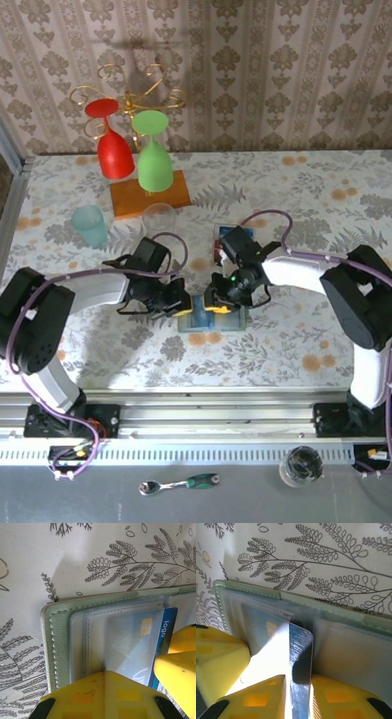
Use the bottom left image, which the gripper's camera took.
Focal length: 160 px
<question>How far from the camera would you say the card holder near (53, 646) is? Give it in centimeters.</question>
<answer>About 7.5 centimeters from the camera.</answer>
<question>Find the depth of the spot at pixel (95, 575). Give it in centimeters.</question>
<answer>Estimated at 7.6 centimeters.</answer>
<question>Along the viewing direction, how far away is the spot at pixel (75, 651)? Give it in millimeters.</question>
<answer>It's roughly 80 millimeters from the lens.</answer>
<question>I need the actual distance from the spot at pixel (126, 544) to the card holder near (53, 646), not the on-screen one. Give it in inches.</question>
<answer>approx 2.4 inches</answer>
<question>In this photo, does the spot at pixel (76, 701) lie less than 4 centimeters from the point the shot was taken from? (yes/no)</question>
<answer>No.</answer>
